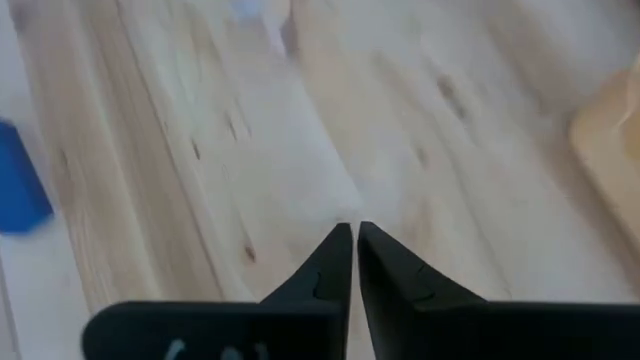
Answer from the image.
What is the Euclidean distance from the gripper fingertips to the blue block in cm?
22.4

